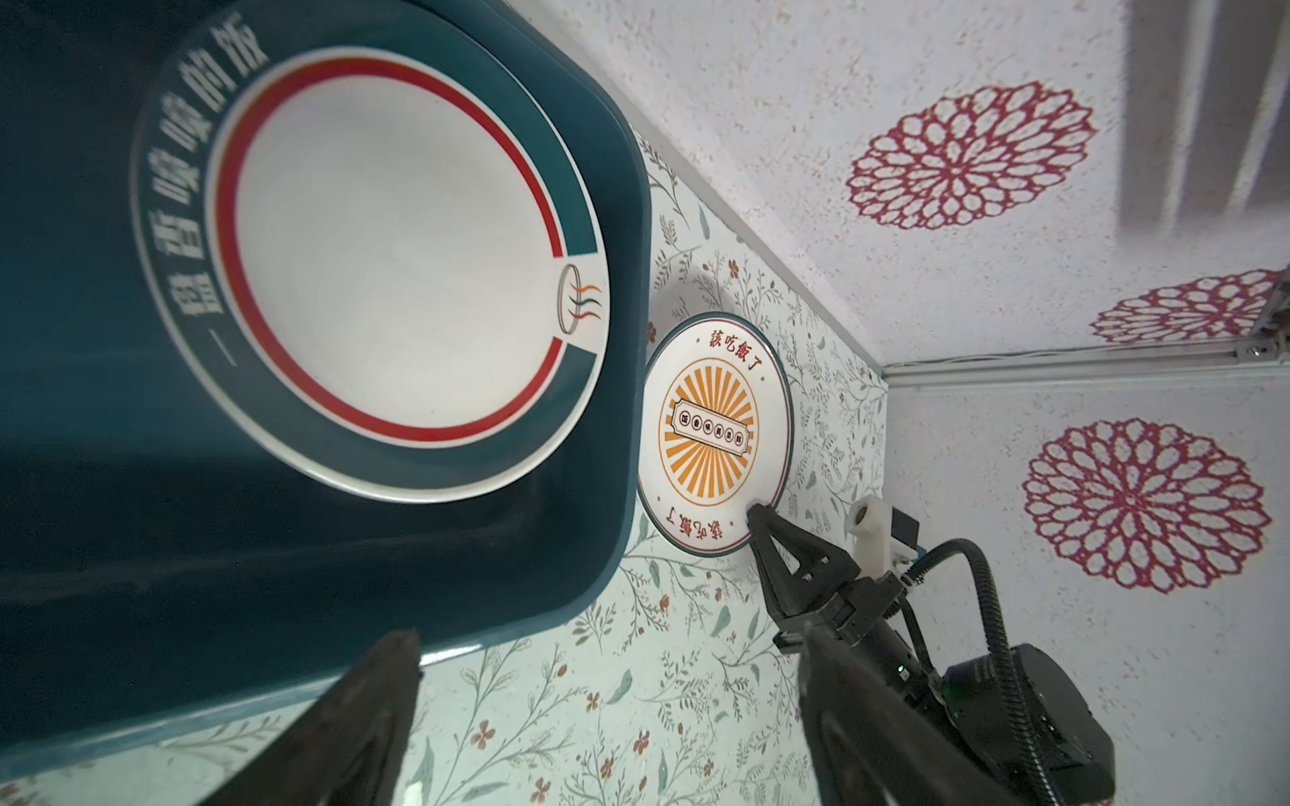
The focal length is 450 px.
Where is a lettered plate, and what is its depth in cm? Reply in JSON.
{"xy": [369, 230], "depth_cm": 18.3}
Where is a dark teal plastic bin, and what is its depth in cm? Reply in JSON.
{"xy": [203, 580], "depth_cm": 17.3}
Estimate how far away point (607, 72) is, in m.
0.357
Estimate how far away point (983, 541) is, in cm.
69.3
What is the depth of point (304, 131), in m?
0.158
